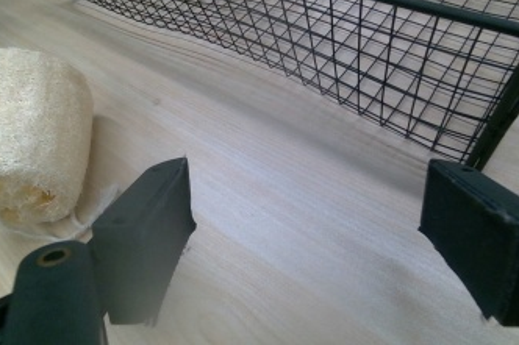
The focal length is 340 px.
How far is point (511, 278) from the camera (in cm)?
6.7
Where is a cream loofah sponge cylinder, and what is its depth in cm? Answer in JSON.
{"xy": [19, 100], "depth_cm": 16.2}
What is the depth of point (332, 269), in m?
0.144
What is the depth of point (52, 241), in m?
0.179
